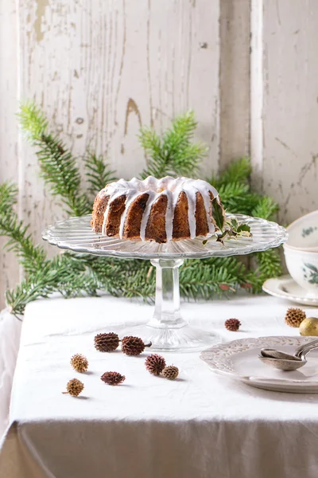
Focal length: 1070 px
Prompt: How far away does the surface at <75, 403> sit from the point where this was shot? Report lengths in meters. Tell me briefly.
Response: 1.1 meters or so.

Prompt: Could you estimate how far the small pine cone at <133, 346> is from the camera? Report lengths in meters. Tell me briefly.
Response: Depth: 1.3 meters.

Prompt: how far away is the bundt cake at <157, 209> from the camera in this shot
Report lengths in meters. Tell me briefly.
Response: It's 1.3 meters away.

